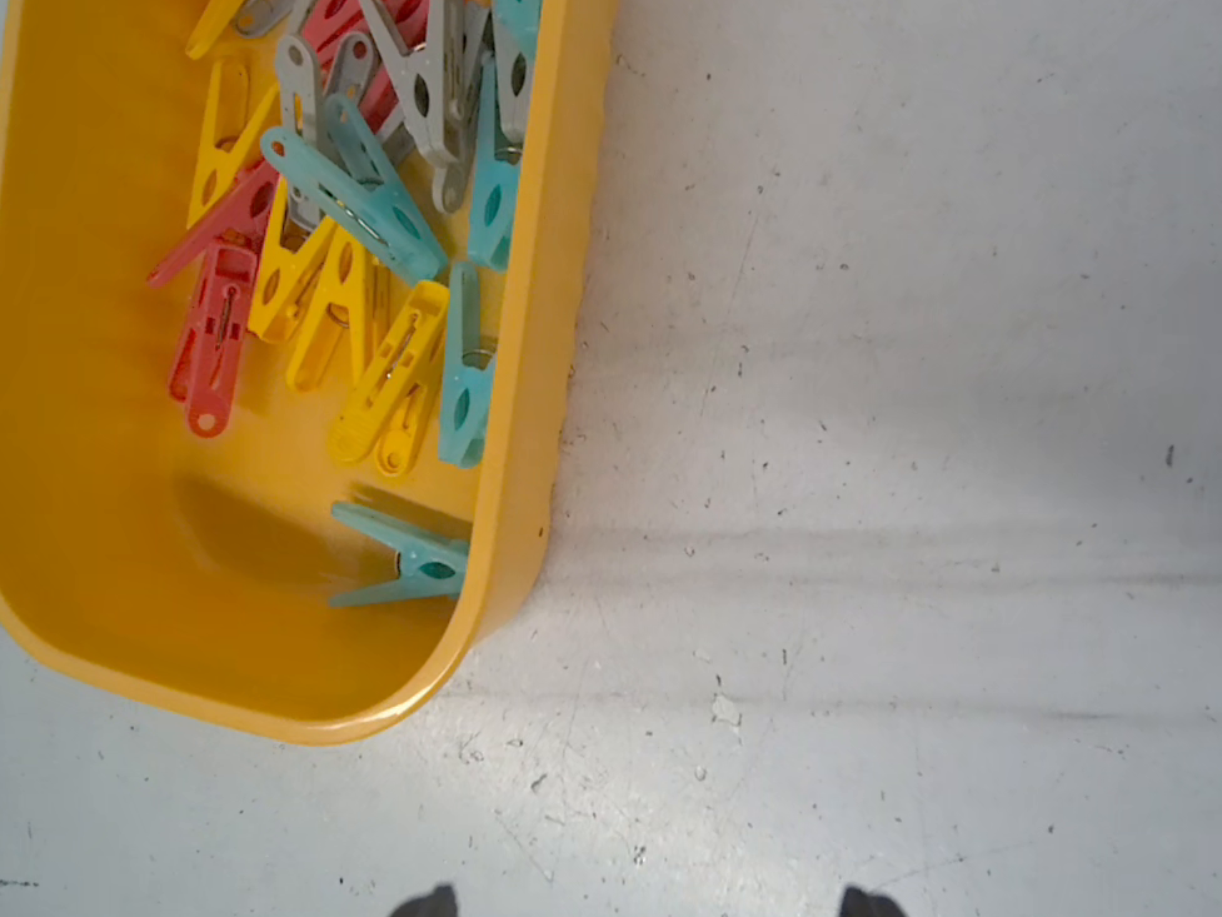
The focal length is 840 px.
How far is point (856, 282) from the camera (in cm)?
22.9
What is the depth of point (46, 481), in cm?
25.0
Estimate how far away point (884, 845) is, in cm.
22.4
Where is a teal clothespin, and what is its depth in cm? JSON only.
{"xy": [457, 409], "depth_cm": 24.8}
